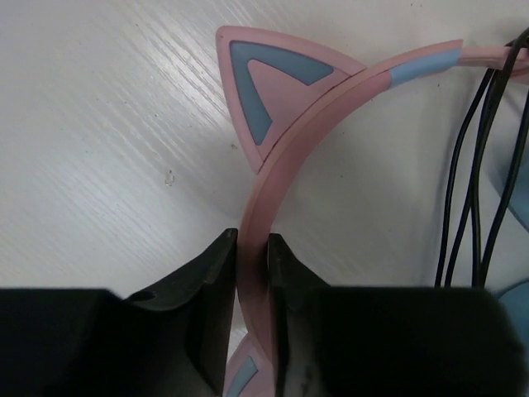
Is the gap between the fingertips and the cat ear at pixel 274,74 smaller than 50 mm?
Nope
